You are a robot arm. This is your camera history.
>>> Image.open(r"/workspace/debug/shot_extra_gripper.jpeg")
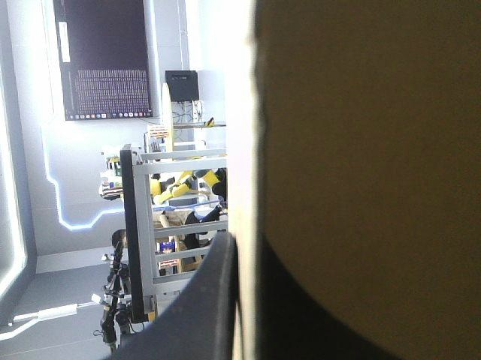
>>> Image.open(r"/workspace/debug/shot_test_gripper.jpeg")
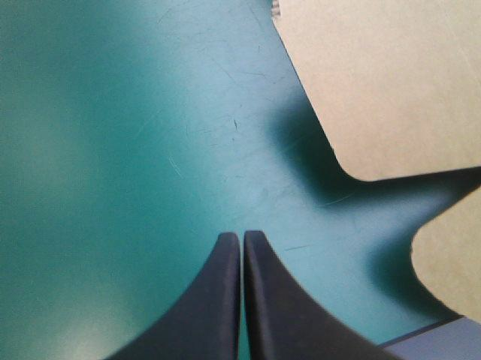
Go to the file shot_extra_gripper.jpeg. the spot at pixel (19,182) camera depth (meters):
5.3
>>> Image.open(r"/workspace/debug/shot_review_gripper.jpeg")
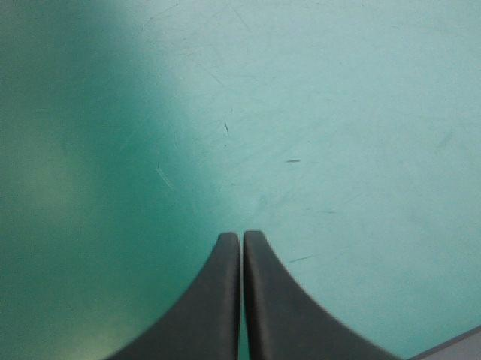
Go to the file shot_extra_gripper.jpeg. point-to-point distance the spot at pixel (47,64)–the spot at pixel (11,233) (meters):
2.4
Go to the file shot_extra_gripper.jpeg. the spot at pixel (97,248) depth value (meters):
5.8
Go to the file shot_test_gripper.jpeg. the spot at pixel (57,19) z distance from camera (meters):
0.3
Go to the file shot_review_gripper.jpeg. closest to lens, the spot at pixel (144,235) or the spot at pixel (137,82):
spot at pixel (144,235)
